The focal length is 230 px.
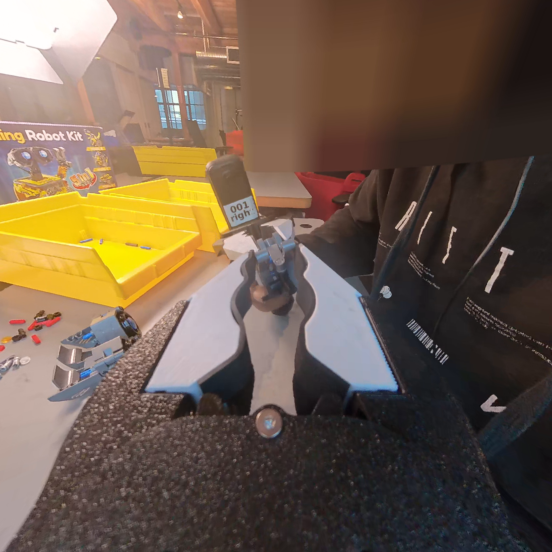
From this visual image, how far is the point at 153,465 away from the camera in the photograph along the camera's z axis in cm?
4.5

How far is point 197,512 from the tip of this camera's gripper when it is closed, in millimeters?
126

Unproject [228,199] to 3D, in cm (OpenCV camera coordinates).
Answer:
(-6.0, -9.5, 28.9)

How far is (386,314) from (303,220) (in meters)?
0.507

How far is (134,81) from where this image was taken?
3.860 m

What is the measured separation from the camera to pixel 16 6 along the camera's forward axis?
421 millimetres

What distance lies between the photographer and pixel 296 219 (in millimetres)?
731

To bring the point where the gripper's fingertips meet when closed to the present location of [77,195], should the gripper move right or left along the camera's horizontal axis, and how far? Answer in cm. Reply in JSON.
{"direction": "left", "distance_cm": 42.3}

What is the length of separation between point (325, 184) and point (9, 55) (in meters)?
0.982

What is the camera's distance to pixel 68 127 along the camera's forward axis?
526 millimetres

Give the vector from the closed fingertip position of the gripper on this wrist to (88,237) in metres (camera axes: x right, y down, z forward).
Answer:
(-0.426, -0.073, 0.374)

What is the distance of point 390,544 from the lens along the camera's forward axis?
37 mm

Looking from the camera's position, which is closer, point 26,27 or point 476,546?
point 476,546

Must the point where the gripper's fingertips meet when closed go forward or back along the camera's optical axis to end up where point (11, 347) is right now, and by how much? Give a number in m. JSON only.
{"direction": "forward", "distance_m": 0.115}

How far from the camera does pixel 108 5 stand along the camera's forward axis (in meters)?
0.416

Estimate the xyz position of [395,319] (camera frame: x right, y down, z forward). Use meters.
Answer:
(0.133, 0.048, 0.258)

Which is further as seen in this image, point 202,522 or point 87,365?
point 87,365

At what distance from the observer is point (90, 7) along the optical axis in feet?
1.417

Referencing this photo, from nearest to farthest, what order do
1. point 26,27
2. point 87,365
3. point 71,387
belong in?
point 71,387 → point 87,365 → point 26,27

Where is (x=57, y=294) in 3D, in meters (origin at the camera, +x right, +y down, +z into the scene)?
(-0.333, 0.029, 0.354)

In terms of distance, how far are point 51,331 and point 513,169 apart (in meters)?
0.491

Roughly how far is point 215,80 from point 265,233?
20.224 ft

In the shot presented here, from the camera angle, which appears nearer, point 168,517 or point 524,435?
point 168,517

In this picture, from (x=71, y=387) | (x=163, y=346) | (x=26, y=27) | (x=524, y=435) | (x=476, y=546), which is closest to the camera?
(x=476, y=546)

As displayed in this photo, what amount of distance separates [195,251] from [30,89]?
0.486 m

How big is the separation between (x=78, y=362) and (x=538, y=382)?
37.2 cm

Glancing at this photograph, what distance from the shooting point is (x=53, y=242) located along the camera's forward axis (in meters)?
0.280
